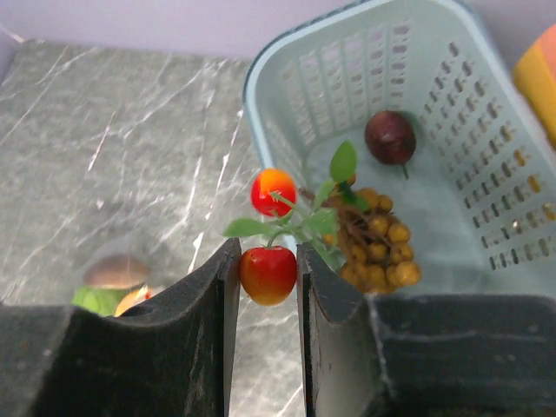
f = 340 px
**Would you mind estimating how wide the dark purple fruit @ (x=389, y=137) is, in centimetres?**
5.5 cm.

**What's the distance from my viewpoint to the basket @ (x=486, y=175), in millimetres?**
311 mm.

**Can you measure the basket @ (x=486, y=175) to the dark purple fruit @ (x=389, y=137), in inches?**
4.2 in.

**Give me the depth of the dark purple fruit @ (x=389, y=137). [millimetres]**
376 mm.

